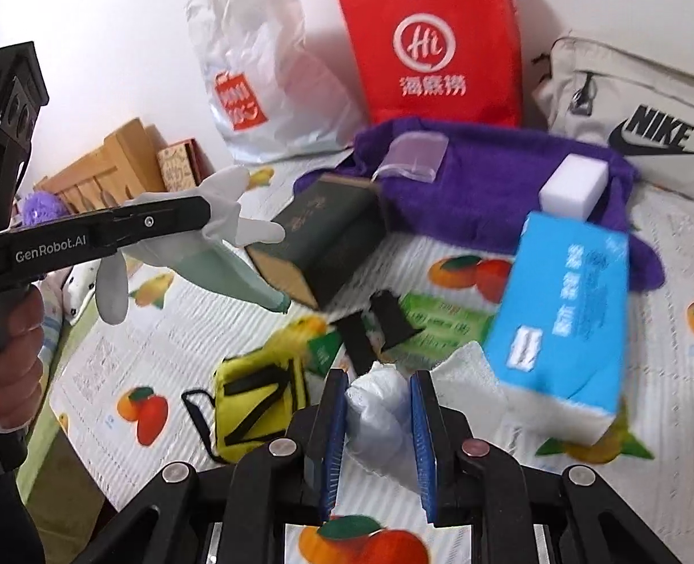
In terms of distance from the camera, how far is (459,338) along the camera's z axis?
0.23 metres

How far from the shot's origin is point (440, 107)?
1.471ft

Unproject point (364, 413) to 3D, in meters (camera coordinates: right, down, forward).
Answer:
(0.005, 0.039, 0.100)

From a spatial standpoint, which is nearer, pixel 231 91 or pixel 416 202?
pixel 416 202

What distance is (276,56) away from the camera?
411 mm

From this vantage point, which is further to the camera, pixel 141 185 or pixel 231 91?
pixel 141 185

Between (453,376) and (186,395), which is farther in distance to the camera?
(186,395)

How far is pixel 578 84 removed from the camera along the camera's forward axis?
331 millimetres

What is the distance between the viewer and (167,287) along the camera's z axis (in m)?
0.41

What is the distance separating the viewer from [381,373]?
0.11m

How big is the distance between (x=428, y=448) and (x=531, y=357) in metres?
0.13

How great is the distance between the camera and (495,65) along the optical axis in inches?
14.17

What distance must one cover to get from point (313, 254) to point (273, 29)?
1.154 feet

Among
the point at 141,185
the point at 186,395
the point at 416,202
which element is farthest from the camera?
the point at 141,185

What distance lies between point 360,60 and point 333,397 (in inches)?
19.97

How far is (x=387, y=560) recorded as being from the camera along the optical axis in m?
0.16

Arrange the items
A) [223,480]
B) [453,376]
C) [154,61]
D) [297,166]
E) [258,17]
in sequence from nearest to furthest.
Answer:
[223,480]
[453,376]
[258,17]
[297,166]
[154,61]

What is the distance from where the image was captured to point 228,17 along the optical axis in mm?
370

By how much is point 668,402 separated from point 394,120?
49.6 cm

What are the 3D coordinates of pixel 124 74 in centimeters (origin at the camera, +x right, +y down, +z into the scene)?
(-67.2, -60.9, 75.0)

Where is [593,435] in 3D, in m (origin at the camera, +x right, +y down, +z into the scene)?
(0.145, 0.092, 0.157)

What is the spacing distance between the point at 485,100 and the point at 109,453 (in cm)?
61.1

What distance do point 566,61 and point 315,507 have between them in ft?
1.73
